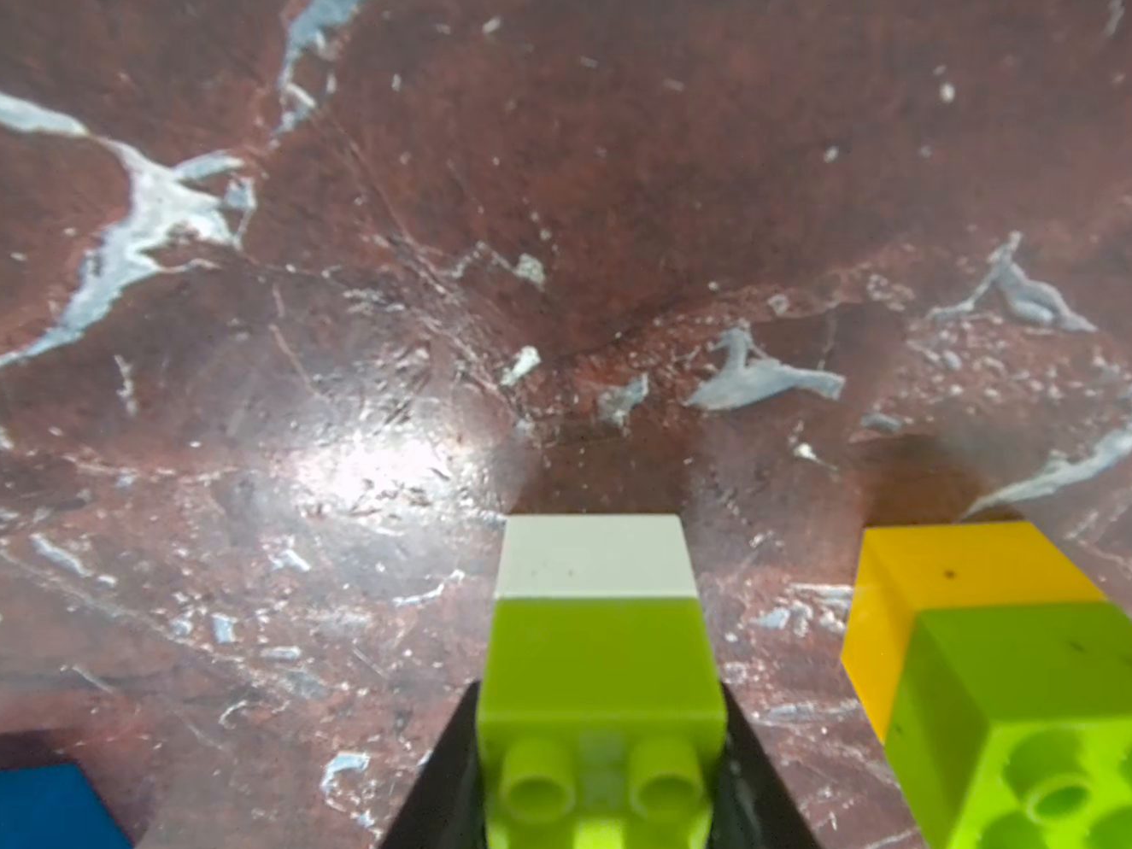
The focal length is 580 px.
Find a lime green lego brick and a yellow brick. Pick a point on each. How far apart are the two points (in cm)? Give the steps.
Lime green lego brick: pixel (1053, 739), depth: about 7.6 cm
Yellow brick: pixel (957, 565), depth: about 10.1 cm
Difference in the image plane: about 1.5 cm
Depth difference = 10.1 - 7.6 = 2.5 cm
Straight-line distance = sqrt(difference in the image plane^2 + depth difference^2) = sqrt(1.5^2 + 2.5^2) = 2.9 cm
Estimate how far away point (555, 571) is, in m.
0.090
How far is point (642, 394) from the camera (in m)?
0.098
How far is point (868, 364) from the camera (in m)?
0.097
